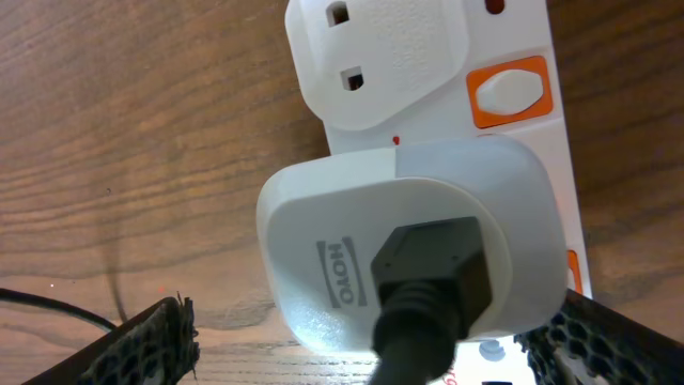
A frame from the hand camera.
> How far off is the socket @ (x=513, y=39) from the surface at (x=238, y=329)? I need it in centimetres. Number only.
16.0
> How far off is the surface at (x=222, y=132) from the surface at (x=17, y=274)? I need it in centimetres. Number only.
17.8
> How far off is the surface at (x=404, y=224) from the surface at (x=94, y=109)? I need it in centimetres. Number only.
17.1
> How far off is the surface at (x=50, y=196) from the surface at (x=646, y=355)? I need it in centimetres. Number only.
24.9
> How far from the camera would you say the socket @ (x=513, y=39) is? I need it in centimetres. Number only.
8.8
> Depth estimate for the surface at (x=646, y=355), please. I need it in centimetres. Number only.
5.6
